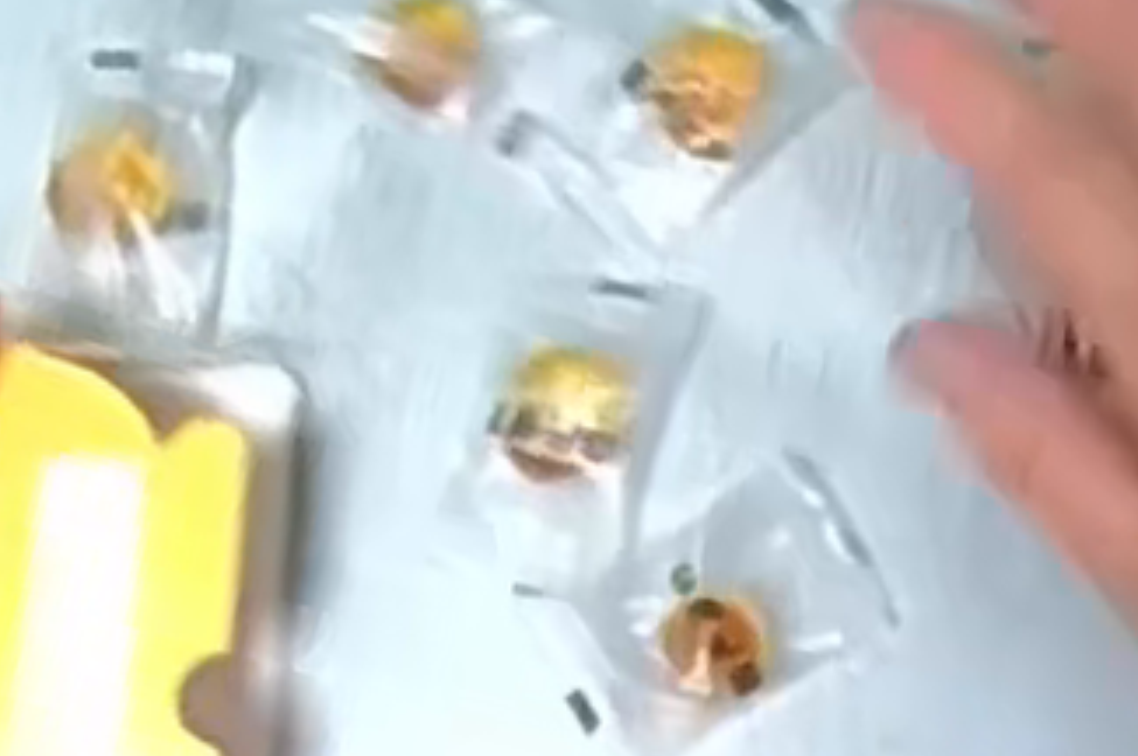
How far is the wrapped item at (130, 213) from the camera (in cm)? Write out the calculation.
Edge pixels: (166, 47), (123, 339)
Real span ≈ 5.1 cm
Span in the image = sqrt((166 - 123)^2 + (339 - 47)^2) = 295 px
Focal length ≈ 2360 px
Distance from the camera = focal length * real span / span in the image = 2360 * 5.1 / 295 = 40.8 cm
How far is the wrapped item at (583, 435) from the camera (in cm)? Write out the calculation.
Edge pixels: (619, 280), (519, 587)
Real span ≈ 5.4 cm
Span in the image = sqrt((619 - 519)^2 + (587 - 280)^2) = 323 px
Distance from the camera = focal length * real span / span in the image = 2360 * 5.4 / 323 = 39.5 cm
